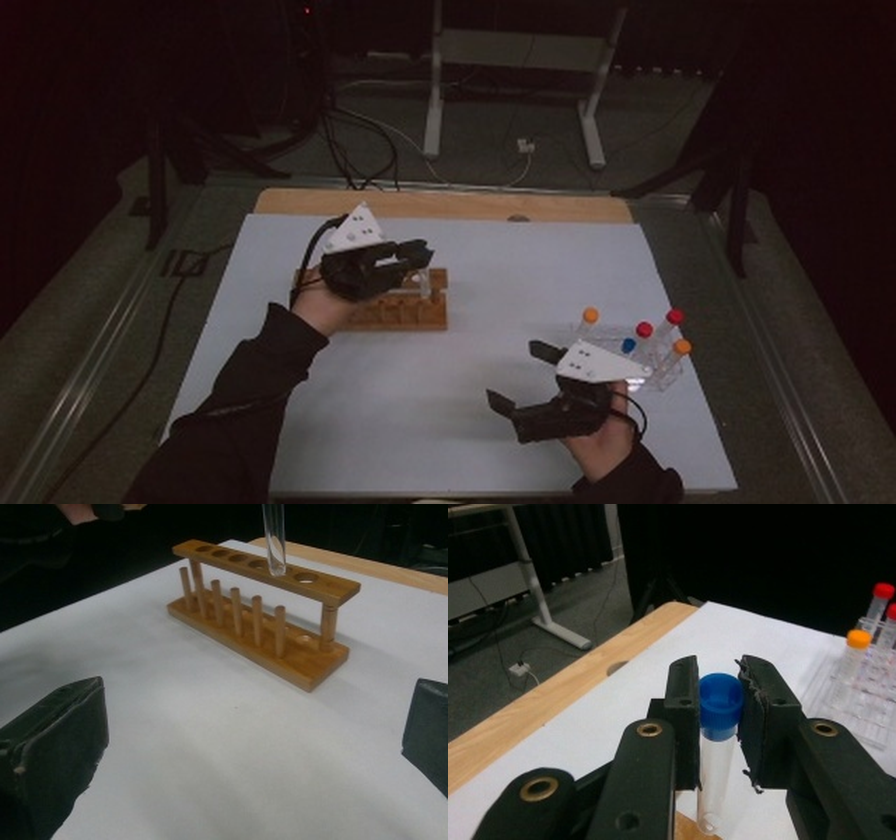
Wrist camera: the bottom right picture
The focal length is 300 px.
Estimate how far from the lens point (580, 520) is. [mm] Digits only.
2252

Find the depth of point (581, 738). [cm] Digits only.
36.8

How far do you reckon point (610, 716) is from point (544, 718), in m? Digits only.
0.102

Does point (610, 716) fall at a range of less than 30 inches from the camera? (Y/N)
Y.

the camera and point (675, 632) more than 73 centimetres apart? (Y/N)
N.

